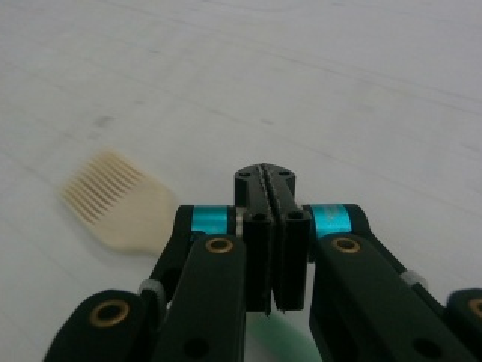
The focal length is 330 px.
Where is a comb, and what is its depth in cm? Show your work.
Pixel: (118, 207)
Endpoints: (98, 238), (143, 172)
Apparent span = √((143 - 98)² + (238 - 172)²) = 80 px
Physical span ≈ 3.4 cm
Depth = focal length · physical span / apparent span = 330 · 3.4 / 80 = 14.0 cm
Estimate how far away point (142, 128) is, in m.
0.160
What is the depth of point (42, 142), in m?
0.166
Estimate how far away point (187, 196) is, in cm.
13.6
